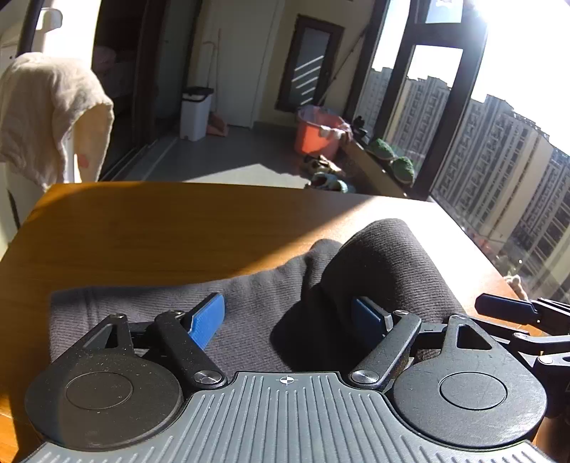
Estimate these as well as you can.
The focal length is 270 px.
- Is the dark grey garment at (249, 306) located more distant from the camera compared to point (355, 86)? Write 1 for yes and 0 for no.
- 0
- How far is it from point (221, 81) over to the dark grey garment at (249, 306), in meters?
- It's about 2.369 meters.
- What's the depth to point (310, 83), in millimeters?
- Estimated at 2206 millimeters.
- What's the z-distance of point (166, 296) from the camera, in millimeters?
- Its depth is about 154 millimeters.
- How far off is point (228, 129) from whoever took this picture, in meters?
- It's about 2.177 meters away.
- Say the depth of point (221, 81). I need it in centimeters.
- Maybe 201.4 centimeters.
